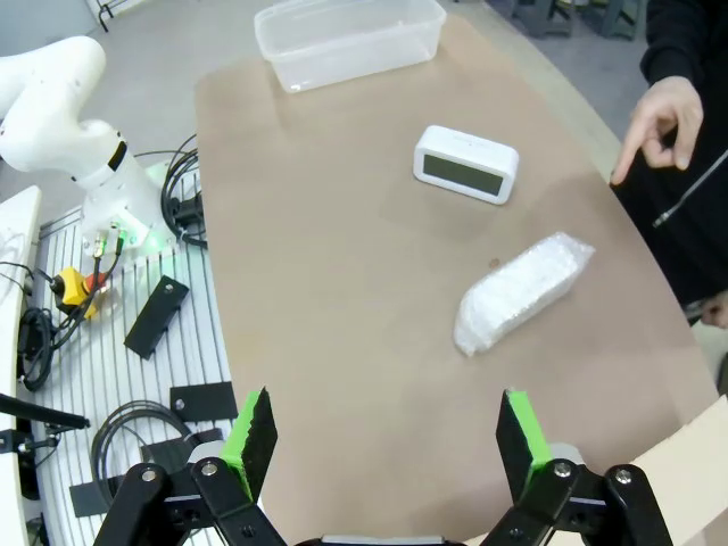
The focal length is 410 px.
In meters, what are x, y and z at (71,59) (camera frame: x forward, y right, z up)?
(0.438, -0.438, 0.333)

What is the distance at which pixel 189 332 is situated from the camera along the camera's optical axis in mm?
664

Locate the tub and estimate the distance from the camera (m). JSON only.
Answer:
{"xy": [348, 39], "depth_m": 0.587}

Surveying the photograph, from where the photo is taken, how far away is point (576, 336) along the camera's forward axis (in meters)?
0.459

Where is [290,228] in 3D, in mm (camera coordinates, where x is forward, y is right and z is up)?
(557, -101, 75)

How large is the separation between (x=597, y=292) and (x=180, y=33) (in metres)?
3.141

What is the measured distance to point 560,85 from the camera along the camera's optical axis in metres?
1.899

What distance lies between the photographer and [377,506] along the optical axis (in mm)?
401

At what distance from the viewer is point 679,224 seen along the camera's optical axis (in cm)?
52.0

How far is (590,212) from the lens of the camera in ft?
1.740

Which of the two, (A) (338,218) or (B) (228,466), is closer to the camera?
(B) (228,466)

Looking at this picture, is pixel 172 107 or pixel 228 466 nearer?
pixel 228 466

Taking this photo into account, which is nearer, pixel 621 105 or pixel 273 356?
pixel 273 356

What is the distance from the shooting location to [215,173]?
0.616 metres

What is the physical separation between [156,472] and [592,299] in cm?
52.1

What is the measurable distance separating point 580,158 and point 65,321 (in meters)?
0.958

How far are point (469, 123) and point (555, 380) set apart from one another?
41.3 cm

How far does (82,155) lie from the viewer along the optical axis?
528 millimetres
